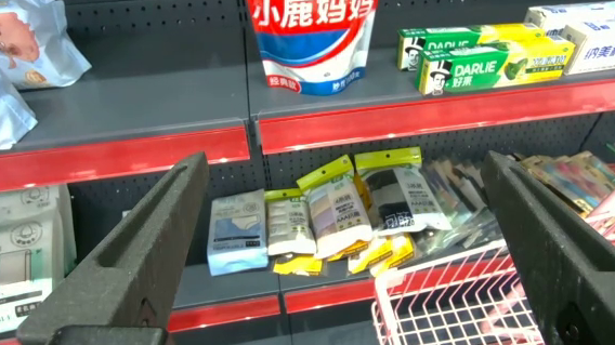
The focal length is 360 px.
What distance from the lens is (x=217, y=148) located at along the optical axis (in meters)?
0.408

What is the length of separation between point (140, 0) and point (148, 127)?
0.302 meters

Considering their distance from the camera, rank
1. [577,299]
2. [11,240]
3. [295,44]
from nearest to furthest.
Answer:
[577,299] < [295,44] < [11,240]

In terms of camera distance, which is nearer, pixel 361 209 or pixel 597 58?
pixel 597 58

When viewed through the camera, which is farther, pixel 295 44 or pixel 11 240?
pixel 11 240

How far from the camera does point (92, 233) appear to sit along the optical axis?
81.7 centimetres

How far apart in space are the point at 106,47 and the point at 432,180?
687 millimetres

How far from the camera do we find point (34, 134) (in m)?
0.405

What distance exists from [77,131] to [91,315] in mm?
404

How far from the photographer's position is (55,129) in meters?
0.409

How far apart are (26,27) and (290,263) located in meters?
0.556

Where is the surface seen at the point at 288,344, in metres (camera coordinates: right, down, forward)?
(-0.051, 0.475, 0.992)

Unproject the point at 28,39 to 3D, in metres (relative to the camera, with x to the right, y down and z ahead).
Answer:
(-0.324, -0.155, 0.430)

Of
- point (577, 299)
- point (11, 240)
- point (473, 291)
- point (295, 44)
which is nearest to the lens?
point (577, 299)

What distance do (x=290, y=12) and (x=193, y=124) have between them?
6.29 inches

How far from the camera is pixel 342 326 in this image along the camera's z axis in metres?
1.005

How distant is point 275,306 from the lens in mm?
714

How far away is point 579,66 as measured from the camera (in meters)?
0.465

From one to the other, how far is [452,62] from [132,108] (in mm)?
376

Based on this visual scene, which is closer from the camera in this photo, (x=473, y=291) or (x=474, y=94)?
(x=474, y=94)

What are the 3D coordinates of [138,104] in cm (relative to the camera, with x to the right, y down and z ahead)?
(-20.5, -8.3, 44.3)

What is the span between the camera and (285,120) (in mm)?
408

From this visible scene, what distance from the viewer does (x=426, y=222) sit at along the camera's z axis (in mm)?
711
